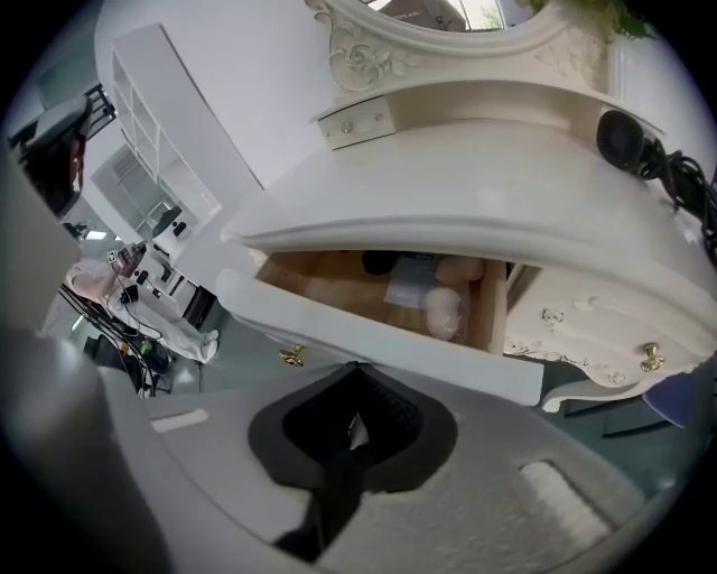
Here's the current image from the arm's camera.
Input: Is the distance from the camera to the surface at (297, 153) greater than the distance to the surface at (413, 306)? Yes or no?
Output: Yes
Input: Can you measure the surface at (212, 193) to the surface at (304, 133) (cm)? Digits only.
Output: 50.5
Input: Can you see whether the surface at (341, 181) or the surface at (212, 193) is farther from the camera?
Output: surface at (212, 193)
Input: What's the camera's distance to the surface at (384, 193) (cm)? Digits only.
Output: 12.9
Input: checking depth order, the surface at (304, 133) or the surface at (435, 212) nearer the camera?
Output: surface at (435, 212)
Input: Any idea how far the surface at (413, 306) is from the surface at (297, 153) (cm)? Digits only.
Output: 68.8
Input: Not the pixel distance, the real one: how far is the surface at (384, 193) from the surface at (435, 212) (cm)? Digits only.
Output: 5.3
